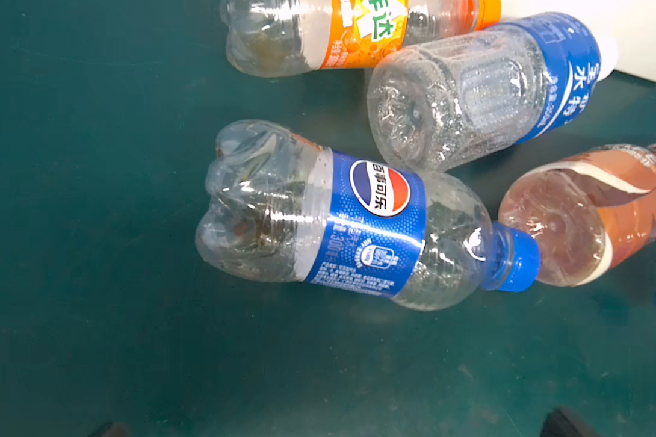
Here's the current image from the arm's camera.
With a tolerance of 4 centimetres, is the gripper pointed at the Pepsi bottle seen at column 354, row 218? Return a boolean.
true
In the wrist-mounted camera's frame, is an up or a down shift needed to point at the orange-label bottle seen at column 322, row 6?
up
how much further does the gripper need to advance to be level with the Pepsi bottle seen at column 354, row 218
about 7.1 centimetres
Would you need to slide right to line up with the brown bottle seen at column 597, row 212? Return a boolean.
true
Forward gap along the gripper's pointing direction between gripper tips and the orange-label bottle seen at column 322, row 6?
about 13.8 centimetres
